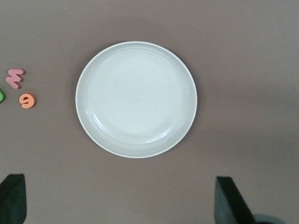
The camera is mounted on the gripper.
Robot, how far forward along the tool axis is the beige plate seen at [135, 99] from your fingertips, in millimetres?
~380 millimetres.
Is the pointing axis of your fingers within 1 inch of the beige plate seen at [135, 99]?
No.
